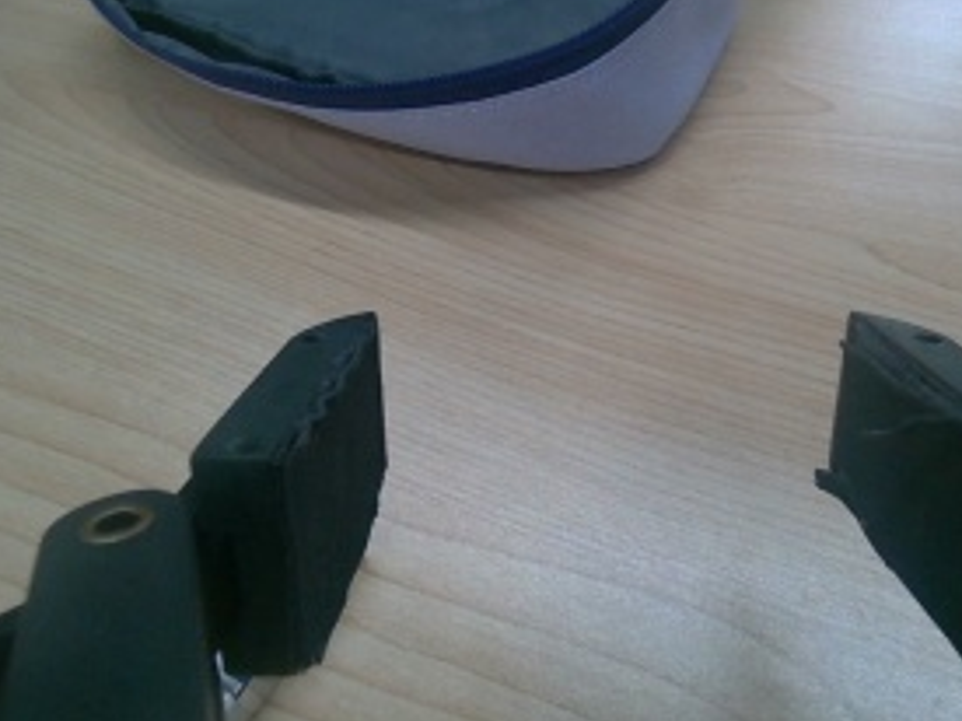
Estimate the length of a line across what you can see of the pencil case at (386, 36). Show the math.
Actual size ≈ 17.7 cm
Edge pixels: (124, 36), (725, 36)
Size in the image = 725 - 124 = 601 px
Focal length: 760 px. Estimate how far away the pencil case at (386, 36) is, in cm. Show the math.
Distance = focal length * actual size / size in the image = 760 * 17.7 / 601 = 22.4 cm
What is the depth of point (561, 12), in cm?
24.4
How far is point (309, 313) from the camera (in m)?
0.19
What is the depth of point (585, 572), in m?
0.15
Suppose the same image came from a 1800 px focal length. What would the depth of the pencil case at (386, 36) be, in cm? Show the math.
Distance = focal length * actual size / size in the image = 1800 * 17.7 / 601 = 53.0 cm
